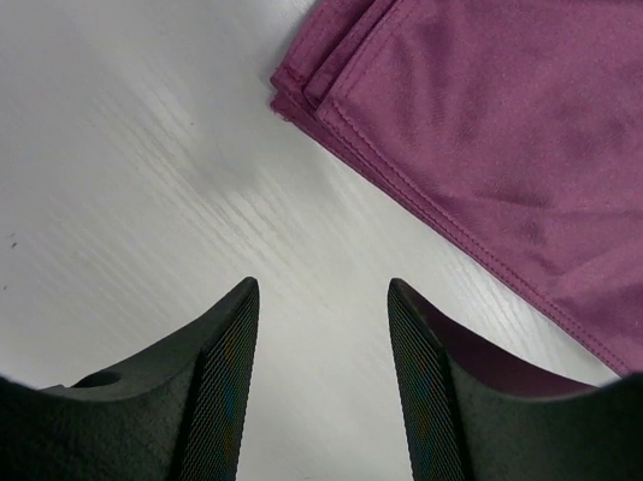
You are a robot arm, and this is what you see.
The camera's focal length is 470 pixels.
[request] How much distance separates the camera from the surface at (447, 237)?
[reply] 19.6 cm
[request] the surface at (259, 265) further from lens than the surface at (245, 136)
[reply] yes
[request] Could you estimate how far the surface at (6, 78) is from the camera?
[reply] 14.9 cm
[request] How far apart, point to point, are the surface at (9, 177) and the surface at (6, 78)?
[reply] 3.4 cm
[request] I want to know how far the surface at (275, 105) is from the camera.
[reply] 16.3 cm
